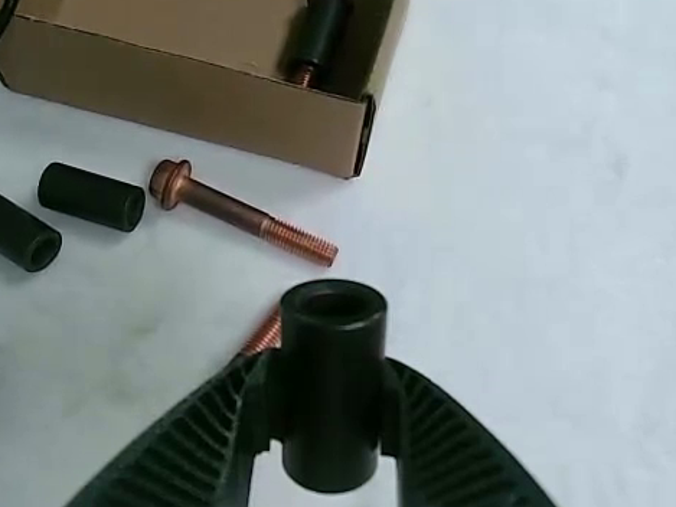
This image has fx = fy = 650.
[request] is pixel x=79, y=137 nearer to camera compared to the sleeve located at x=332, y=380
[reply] Nope.
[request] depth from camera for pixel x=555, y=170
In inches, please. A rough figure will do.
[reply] 11 inches.
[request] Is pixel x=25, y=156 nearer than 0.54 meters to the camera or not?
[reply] Yep.
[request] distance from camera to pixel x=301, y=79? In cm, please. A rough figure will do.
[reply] 27 centimeters.
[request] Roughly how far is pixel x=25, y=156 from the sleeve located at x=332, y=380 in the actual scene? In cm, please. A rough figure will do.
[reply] 20 centimeters.
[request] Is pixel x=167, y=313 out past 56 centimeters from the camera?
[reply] Nope.
